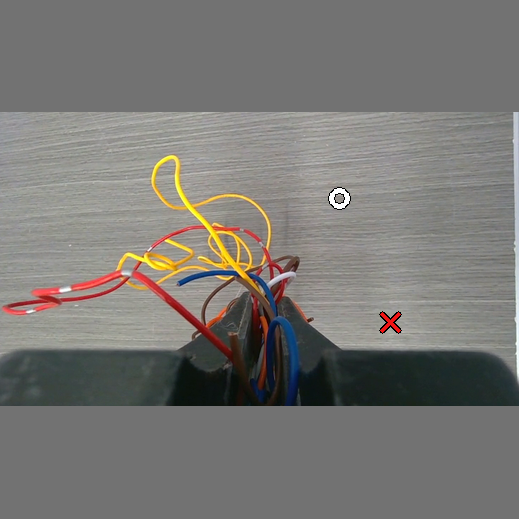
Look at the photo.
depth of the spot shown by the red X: 0.263 meters
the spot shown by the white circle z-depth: 0.276 meters
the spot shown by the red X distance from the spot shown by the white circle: 0.119 meters
